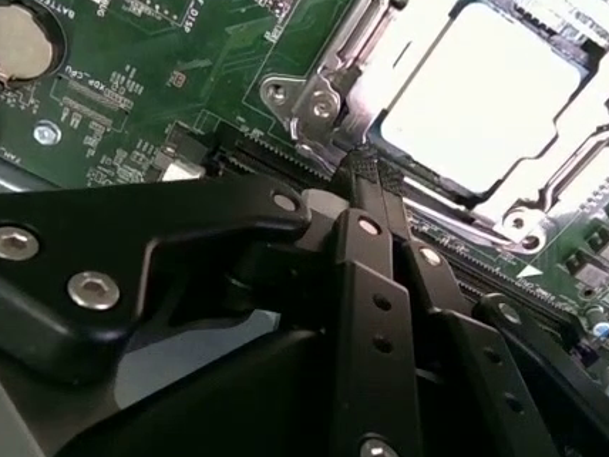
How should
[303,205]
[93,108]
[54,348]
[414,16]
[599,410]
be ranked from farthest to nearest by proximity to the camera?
[93,108] > [414,16] > [303,205] > [599,410] > [54,348]

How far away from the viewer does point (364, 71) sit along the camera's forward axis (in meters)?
0.147

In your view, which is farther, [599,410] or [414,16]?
[414,16]

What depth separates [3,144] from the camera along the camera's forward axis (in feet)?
0.564

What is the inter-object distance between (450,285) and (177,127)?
9.1 cm

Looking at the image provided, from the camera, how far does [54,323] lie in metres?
0.067

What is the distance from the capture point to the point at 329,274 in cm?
10.3

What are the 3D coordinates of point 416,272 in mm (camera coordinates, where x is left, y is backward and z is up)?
(-23, -115, -9)

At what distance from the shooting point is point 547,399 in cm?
10.0

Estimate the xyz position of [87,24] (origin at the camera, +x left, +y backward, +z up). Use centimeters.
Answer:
(5.8, -15.1, 5.4)

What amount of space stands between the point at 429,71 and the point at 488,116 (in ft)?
0.069

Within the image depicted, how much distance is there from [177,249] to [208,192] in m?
0.016

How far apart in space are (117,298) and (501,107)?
11.6cm

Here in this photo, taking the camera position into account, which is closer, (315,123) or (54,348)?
(54,348)

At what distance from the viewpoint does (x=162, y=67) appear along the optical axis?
0.513ft

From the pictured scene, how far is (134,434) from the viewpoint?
0.204 feet

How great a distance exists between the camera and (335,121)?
0.157 meters

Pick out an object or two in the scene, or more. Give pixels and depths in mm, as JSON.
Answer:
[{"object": "coin battery", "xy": [17, 43], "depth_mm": 149}, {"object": "metal-framed socket", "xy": [337, 86], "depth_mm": 151}, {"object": "cpu", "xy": [494, 96], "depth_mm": 148}]
